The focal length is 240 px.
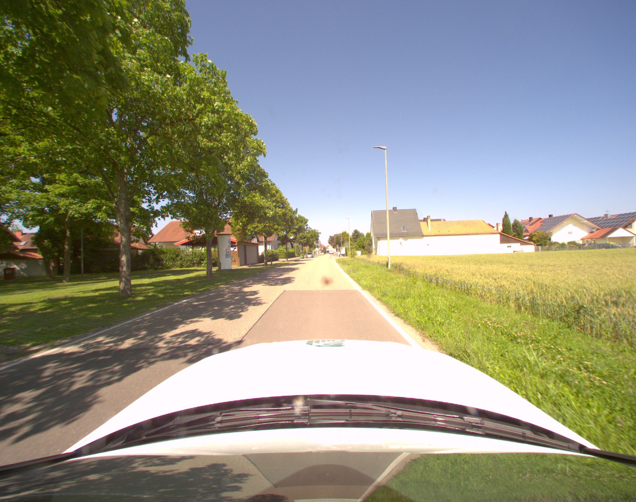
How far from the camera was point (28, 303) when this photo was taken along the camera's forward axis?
7.69 m

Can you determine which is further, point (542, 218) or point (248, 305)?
point (542, 218)

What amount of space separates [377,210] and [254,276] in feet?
131

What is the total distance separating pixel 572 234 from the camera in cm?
5970

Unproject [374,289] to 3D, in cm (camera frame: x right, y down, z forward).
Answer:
(188, 143, 854)

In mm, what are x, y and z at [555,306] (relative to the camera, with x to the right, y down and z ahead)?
(4620, 1115, 4726)

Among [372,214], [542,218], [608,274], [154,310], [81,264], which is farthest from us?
[542,218]

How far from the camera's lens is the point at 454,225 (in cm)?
4802

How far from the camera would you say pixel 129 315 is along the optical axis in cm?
640

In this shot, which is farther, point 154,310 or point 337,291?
point 337,291

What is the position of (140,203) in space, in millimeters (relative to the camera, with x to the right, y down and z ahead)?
(-8150, -2055, 10671)

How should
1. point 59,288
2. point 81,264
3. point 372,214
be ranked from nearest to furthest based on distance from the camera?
point 59,288 → point 81,264 → point 372,214

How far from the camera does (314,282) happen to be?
11.7m

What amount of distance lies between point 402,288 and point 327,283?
3783 mm

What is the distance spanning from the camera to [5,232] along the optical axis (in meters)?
18.2

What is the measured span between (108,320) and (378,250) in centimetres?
4502

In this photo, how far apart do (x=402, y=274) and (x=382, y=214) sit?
1524 inches

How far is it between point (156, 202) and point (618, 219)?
99969 mm

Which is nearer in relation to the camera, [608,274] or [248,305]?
[248,305]

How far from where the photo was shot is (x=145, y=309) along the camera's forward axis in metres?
7.08

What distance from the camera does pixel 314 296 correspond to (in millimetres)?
8103

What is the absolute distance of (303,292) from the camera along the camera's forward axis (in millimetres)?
8860

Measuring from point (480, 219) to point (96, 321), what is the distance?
57.3m
